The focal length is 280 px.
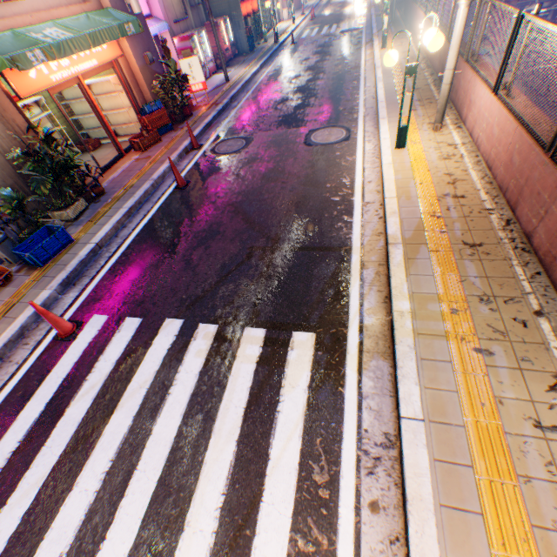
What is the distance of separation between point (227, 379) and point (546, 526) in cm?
334

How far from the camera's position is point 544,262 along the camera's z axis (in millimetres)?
3787

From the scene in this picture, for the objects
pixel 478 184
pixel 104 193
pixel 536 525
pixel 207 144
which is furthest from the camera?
pixel 207 144

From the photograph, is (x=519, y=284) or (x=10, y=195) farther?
(x=10, y=195)

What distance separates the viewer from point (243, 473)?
3061mm

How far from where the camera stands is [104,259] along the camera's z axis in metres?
6.21

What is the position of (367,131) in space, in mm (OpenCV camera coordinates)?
(2633, -4328, 8219)

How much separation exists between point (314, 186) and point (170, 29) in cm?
1418

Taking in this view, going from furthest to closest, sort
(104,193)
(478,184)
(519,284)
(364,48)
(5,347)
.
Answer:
(364,48)
(104,193)
(478,184)
(5,347)
(519,284)

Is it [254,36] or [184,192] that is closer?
[184,192]

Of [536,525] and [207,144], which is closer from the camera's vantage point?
[536,525]

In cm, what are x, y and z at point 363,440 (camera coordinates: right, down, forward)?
(93, 178, 305)

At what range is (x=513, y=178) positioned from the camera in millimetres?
4629

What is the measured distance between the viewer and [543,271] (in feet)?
12.4

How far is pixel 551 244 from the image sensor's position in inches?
144

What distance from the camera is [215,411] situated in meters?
3.56

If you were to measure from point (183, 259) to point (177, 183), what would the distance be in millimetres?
3205

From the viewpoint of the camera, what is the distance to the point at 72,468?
11.2 feet

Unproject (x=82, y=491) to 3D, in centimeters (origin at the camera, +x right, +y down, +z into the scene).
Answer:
(-227, 246, 322)

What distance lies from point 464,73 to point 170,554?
419 inches

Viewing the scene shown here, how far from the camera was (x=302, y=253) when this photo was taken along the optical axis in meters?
5.23

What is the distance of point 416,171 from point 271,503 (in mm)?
6389

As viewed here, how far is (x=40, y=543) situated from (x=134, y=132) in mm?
12354
